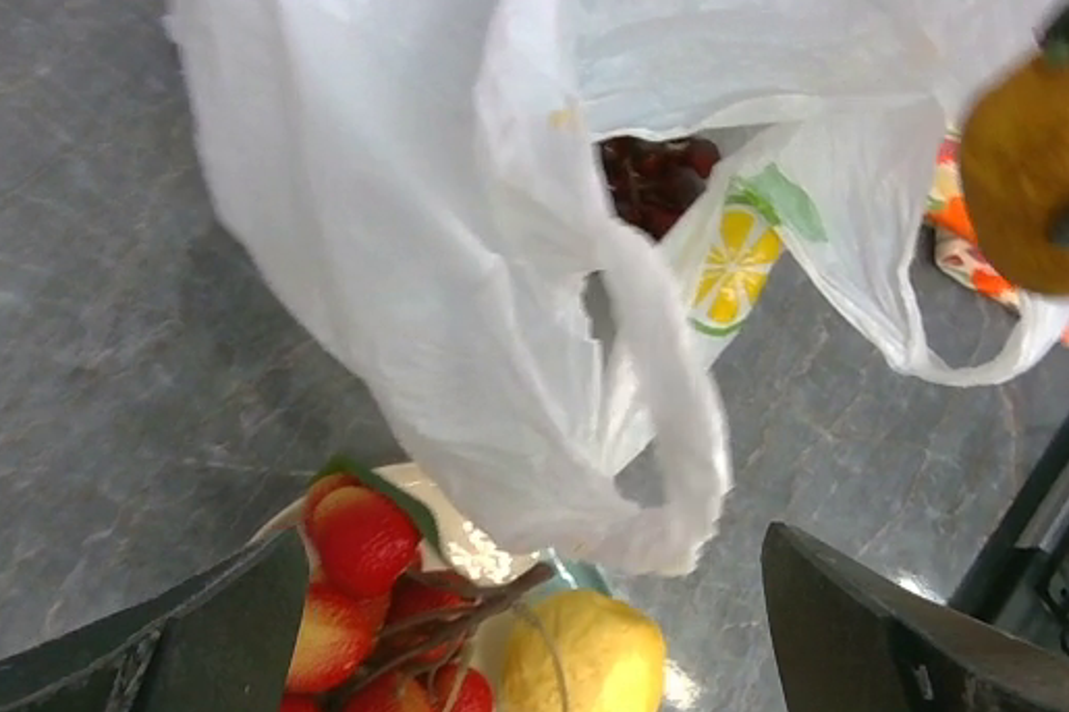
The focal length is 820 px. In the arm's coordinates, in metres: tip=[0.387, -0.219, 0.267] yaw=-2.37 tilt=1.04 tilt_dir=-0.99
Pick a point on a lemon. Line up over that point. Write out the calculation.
Lemon: pixel (609, 644)
Going straight down, the gripper lands at: (408, 550)
Gap right in the image: about 0.092 m
Gap up in the image: about -0.040 m
Image right, in the arm's axes = (cos(yaw), sin(yaw)) = (cos(-2.37), sin(-2.37)) = (-0.717, -0.697)
Image up, in the arm's axes = (-sin(yaw), cos(yaw)) = (0.697, -0.717)
Move = gap right * image right + gap up * image up = 0.092 * (-0.717, -0.697) + (-0.040) * (0.697, -0.717) = (-0.094, -0.035) m
Goal = tip + move = (0.387, -0.219) + (-0.094, -0.035) = (0.293, -0.254) m
Distance to move = sqrt((-0.094)^2 + (-0.035)^2) = 0.100 m
Lined up before moving (within 0.02 m)? 0.100 >= 0.02, so no
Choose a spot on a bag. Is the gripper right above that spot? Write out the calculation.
Bag: pixel (407, 100)
Going straight down, the gripper lands at: (408, 550)
Gap right in the image: about -0.007 m
Gap up in the image: about 0.155 m
Image right, in the arm's axes = (cos(yaw), sin(yaw)) = (cos(-2.37), sin(-2.37)) = (-0.717, -0.697)
Image up, in the arm's axes = (-sin(yaw), cos(yaw)) = (0.697, -0.717)
Move = gap right * image right + gap up * image up = -0.007 * (-0.717, -0.697) + 0.155 * (0.697, -0.717) = (0.113, -0.106) m
Goal = tip + move = (0.387, -0.219) + (0.113, -0.106) = (0.500, -0.325) m
Distance to move = sqrt(0.113^2 + (-0.106)^2) = 0.155 m
Lined up (within 0.02 m)? 0.155 >= 0.02, so no
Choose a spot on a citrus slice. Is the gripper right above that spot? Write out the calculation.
Citrus slice: pixel (748, 245)
Going straight down, the gripper lands at: (408, 550)
Gap right in the image: about 0.157 m
Gap up in the image: about 0.139 m
Image right, in the arm's axes = (cos(yaw), sin(yaw)) = (cos(-2.37), sin(-2.37)) = (-0.717, -0.697)
Image up, in the arm's axes = (-sin(yaw), cos(yaw)) = (0.697, -0.717)
Move = gap right * image right + gap up * image up = 0.157 * (-0.717, -0.697) + 0.139 * (0.697, -0.717) = (-0.016, -0.209) m
Goal = tip + move = (0.387, -0.219) + (-0.016, -0.209) = (0.371, -0.428) m
Distance to move = sqrt((-0.016)^2 + (-0.209)^2) = 0.210 m
Lined up (within 0.02 m)? 0.210 >= 0.02, so no
